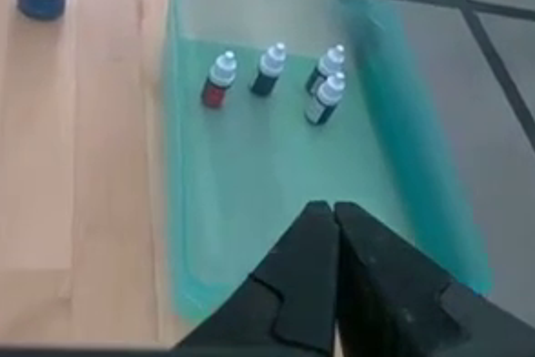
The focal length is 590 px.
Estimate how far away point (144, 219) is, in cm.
37.0
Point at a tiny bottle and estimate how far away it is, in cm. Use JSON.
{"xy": [272, 64], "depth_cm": 44.5}
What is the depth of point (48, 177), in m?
0.366
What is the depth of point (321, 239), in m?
0.089
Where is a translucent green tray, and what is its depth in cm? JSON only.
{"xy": [259, 163], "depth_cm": 42.7}
